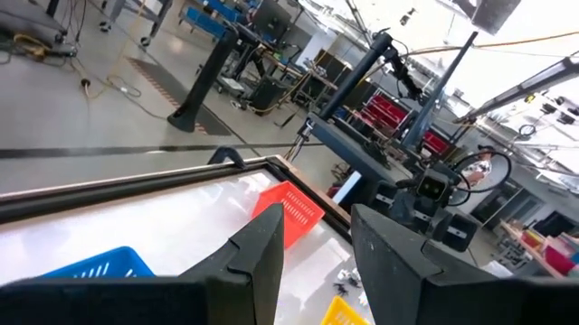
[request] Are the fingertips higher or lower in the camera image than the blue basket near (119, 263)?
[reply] Higher.
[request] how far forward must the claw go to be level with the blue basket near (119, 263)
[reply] 5.1 in.
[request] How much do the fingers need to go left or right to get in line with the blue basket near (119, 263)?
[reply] 6.8 in left.
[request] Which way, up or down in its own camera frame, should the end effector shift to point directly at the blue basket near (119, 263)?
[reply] Down.
